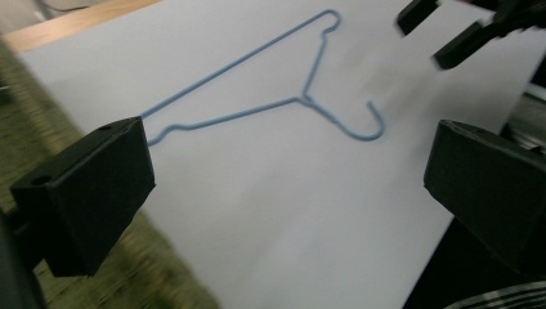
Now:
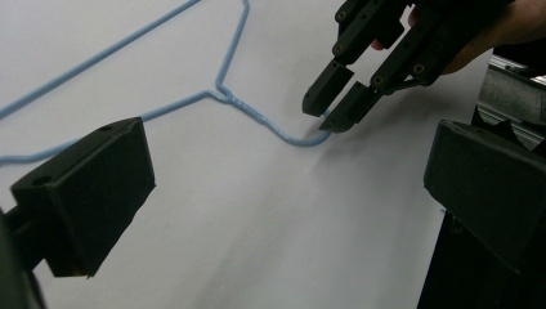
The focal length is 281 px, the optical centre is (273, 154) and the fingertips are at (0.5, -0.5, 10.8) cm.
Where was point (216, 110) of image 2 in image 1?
[301, 111]
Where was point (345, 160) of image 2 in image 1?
[393, 154]
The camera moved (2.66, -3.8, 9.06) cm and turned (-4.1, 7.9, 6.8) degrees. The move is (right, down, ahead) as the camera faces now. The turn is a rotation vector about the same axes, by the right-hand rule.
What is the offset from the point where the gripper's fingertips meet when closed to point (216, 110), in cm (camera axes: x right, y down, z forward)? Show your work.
Same point in image 1: (301, 111)
Lens distortion: small
Corrected for the turn = (301, 111) rotated by (4.1, -7.9, -6.8) degrees = (256, 90)
Shift in x = 256 − 216 = 40 px
Pixels from centre = 256 − 273 = -17 px
Depth = (focal length × move right − pixels from centre × move ahead) ÷ shift = (281 × 2.66 − (-17) × 9.06) ÷ 40 = (747.46 − (-154.02)) ÷ 40 = 901.48 ÷ 40 = 22.5 cm
Right of the camera = (x − centre x) × depth ÷ focal length = (216 − 273) × 22.5 ÷ 281 = -4.6 cm
Down from the camera = (y − centre y) × depth ÷ focal length = (110 − 154) × 22.5 ÷ 281 = -3.5 cm
Offset = (right, down, depth) − fingertips = (-4.6, -3.5, 22.5) − (0.5, -0.5, 10.8) = (-5.1, -3.0, 11.7) cm
Is that point where the fingertips would close? no
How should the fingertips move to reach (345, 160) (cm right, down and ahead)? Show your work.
Same point in image 1: (393, 154)
Lens distortion: small
Corrected for the turn = (393, 154) rotated by (4.1, -7.9, -6.8) degrees = (348, 123)
Shift in y = 123 − 160 = -37 px
Pixels from centre = 123 − 154 = -31 px
Depth = (focal length × move down − pixels from centre × move ahead) ÷ shift = (281 × (-3.8) − (-31) × 9.06) ÷ (-37) = (-1067.8 − (-280.86)) ÷ (-37) = -786.94 ÷ (-37) = 21.3 cm
Right of the camera = (x − centre x) × depth ÷ focal length = (345 − 273) × 21.3 ÷ 281 = 5.5 cm
Down from the camera = (y − centre y) × depth ÷ focal length = (160 − 154) × 21.3 ÷ 281 = 0.5 cm
Offset = (right, down, depth) − fingertips = (5.5, 0.5, 21.3) − (0.5, -0.5, 10.8) = (5.0, 1.0, 10.5) cm
Is that point where the fingertips would close? no
